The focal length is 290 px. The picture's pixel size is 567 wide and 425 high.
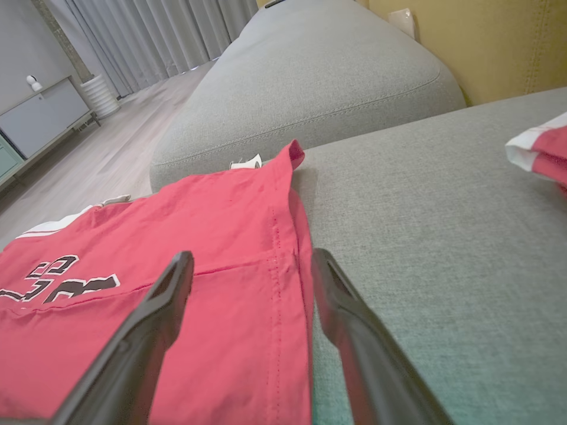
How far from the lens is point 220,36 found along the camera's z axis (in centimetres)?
330.1

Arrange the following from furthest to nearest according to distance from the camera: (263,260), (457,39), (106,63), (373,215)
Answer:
1. (106,63)
2. (457,39)
3. (373,215)
4. (263,260)

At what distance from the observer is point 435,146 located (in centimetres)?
24.5

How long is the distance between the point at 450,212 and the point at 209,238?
0.516 ft

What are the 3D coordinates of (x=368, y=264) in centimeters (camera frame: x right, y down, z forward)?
(4.7, 2.9, 16.5)

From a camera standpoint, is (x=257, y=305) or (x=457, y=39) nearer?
(x=257, y=305)

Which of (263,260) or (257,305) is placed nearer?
(257,305)

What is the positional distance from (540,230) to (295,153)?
0.172 metres

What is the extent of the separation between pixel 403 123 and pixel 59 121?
2.828 m

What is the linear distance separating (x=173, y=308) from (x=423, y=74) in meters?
0.504

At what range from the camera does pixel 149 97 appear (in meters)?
2.972

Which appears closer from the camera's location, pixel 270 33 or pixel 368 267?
pixel 368 267

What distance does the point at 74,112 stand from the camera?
2.456 metres

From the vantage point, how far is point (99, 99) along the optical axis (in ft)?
9.478

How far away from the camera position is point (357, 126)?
45.9 centimetres

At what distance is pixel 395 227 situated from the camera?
0.596 ft

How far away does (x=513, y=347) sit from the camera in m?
0.118

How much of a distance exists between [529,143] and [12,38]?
366.9 cm

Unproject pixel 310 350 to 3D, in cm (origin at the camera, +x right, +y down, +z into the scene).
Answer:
(1.2, 6.4, 13.1)

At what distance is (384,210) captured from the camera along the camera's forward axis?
0.644 ft

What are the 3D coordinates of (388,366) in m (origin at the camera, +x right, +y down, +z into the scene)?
(0.023, 0.034, 0.063)

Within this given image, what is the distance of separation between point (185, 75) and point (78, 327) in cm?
361.9

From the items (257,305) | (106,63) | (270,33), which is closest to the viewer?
(257,305)
